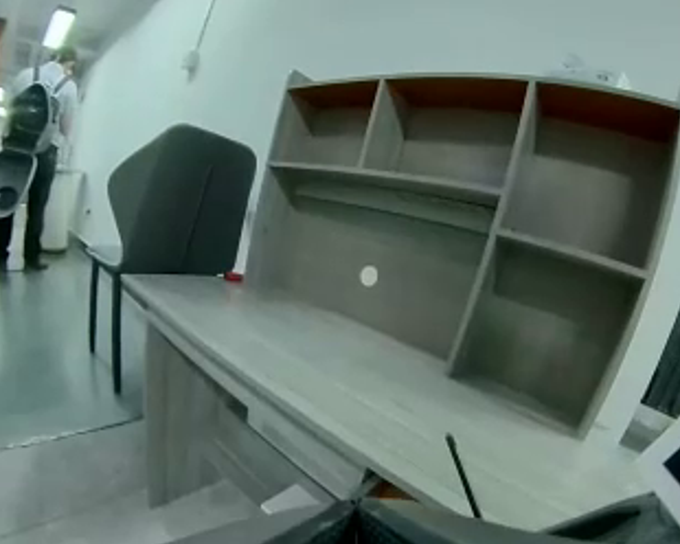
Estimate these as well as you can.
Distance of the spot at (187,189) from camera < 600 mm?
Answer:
No.
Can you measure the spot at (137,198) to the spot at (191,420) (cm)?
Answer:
62.2 cm.
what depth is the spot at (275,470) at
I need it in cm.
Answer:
76.0 cm.
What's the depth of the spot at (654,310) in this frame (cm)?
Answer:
45.0 cm.
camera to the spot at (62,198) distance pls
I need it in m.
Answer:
2.459 m.
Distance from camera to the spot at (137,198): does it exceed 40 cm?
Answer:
Yes.
